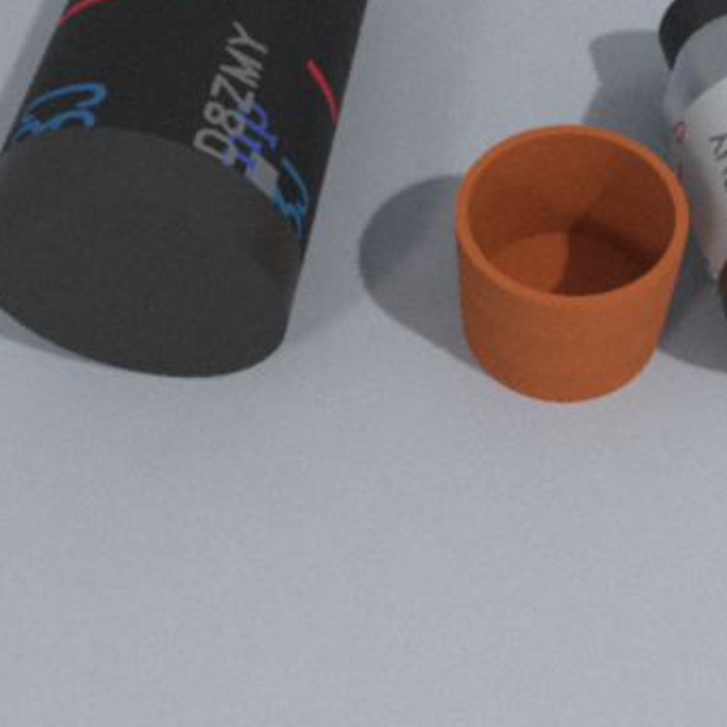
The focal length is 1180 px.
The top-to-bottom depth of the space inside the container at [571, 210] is 3.4cm.
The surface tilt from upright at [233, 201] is 43 deg.
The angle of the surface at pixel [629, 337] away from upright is 2 deg.
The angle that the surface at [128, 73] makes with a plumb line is 90 deg.
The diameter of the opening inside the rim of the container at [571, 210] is 4.3cm.
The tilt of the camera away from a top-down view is 32 deg.
